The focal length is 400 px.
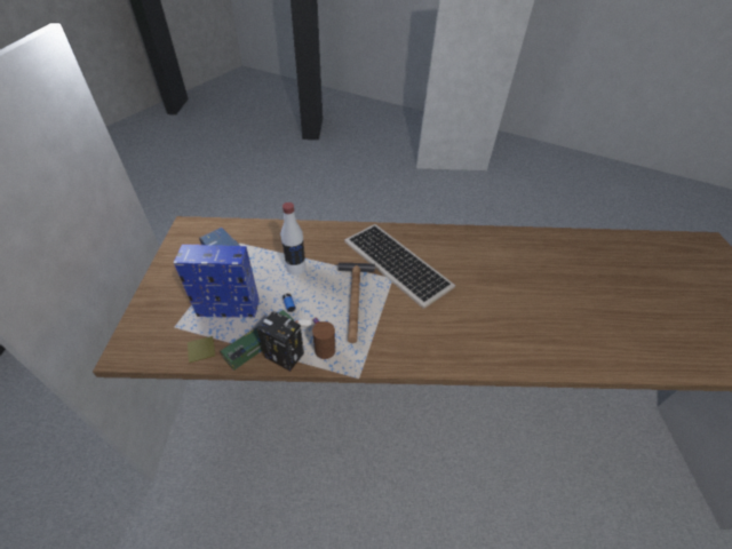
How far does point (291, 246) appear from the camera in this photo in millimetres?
1120

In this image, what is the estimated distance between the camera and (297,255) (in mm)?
1150

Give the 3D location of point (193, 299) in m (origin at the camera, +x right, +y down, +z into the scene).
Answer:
(-0.440, 0.063, 1.029)

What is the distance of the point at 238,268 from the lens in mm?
950

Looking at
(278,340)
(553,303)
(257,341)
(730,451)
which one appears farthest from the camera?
(730,451)

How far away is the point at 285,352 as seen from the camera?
0.919 metres

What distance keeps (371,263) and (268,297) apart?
1.039 feet

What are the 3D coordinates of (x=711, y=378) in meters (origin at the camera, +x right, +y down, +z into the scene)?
(0.861, 0.257, 1.001)

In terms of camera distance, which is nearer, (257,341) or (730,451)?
(257,341)

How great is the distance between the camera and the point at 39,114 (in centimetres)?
92.3

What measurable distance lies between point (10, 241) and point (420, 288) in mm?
966

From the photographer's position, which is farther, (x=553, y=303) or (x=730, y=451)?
(x=730, y=451)

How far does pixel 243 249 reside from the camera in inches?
38.34

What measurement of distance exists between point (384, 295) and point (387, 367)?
0.772 feet

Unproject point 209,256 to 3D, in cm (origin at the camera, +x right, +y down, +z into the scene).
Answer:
(-37.0, -4.2, 95.4)

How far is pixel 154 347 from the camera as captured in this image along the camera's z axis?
1012 millimetres

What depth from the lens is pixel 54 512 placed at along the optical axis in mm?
1409

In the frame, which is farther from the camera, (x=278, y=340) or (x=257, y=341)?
(x=257, y=341)

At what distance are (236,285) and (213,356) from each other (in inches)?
7.28

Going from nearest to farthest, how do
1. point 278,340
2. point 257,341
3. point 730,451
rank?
point 278,340, point 257,341, point 730,451

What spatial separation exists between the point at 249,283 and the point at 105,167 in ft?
1.919

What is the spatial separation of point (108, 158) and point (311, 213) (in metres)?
1.521

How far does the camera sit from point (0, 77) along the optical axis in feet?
2.695
